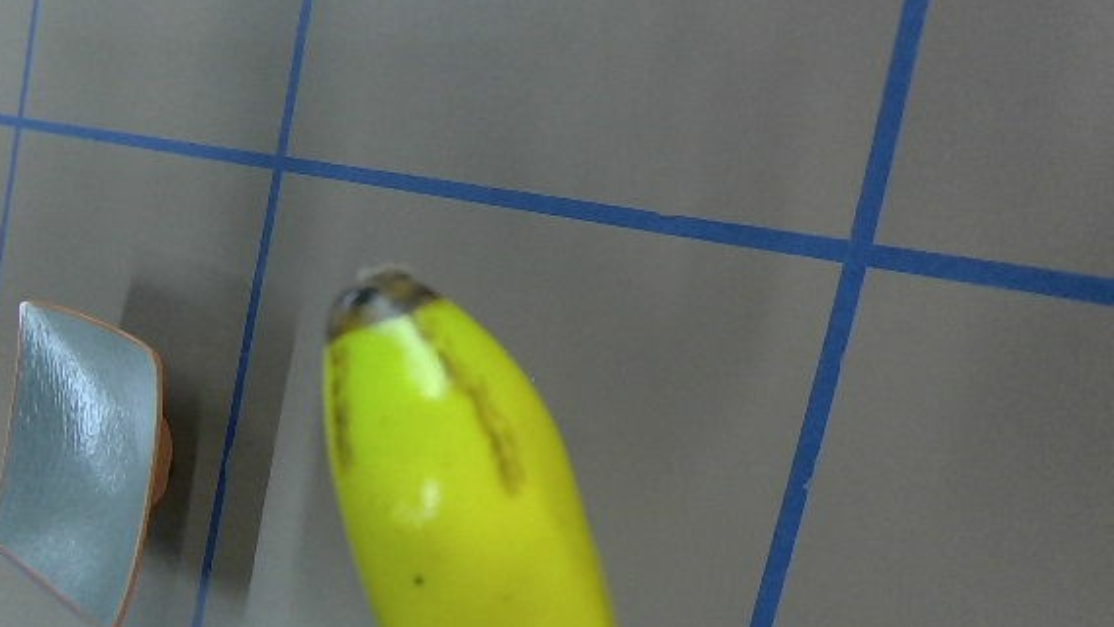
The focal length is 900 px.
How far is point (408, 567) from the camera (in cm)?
13.5
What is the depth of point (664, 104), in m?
0.454
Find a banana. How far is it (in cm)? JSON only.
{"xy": [476, 559], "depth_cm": 13.3}
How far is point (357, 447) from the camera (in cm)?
13.8
